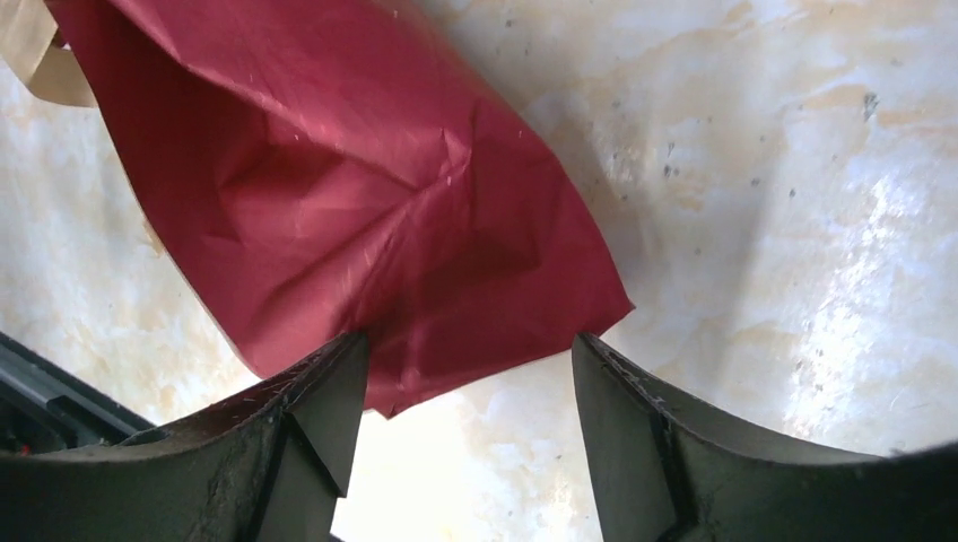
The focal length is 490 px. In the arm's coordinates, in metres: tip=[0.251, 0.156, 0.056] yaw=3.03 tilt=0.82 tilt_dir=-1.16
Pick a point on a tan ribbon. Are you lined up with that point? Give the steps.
Tan ribbon: at (44, 67)
Spot straight below the gripper: (473, 337)
Error right in the picture ~ -0.190 m
Error up in the picture ~ 0.093 m
Picture right, in the arm's axes = (cos(yaw), sin(yaw)) = (cos(3.03), sin(3.03)) = (-0.994, 0.111)
Picture up, in the arm's axes = (-sin(yaw), cos(yaw)) = (-0.111, -0.994)
Move = error right * picture right + error up * picture up = -0.190 * (-0.994, 0.111) + 0.093 * (-0.111, -0.994) = (0.179, -0.114) m
Target = tip + move = (0.251, 0.156) + (0.179, -0.114) = (0.430, 0.042) m
Distance to move = sqrt(0.179**2 + (-0.114)**2) = 0.212 m
Lined up (within 0.02 m)? 0.212 >= 0.02, so no
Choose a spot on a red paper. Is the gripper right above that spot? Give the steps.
Red paper: at (360, 202)
Spot straight below the gripper: (473, 337)
Error right in the picture ~ -0.036 m
Error up in the picture ~ 0.041 m
Picture right, in the arm's axes = (cos(yaw), sin(yaw)) = (cos(3.03), sin(3.03)) = (-0.994, 0.111)
Picture up, in the arm's axes = (-sin(yaw), cos(yaw)) = (-0.111, -0.994)
Move = error right * picture right + error up * picture up = -0.036 * (-0.994, 0.111) + 0.041 * (-0.111, -0.994) = (0.031, -0.045) m
Target = tip + move = (0.251, 0.156) + (0.031, -0.045) = (0.282, 0.111) m
Distance to move = sqrt(0.031**2 + (-0.045)**2) = 0.055 m
Lined up (within 0.02 m)? 0.055 >= 0.02, so no
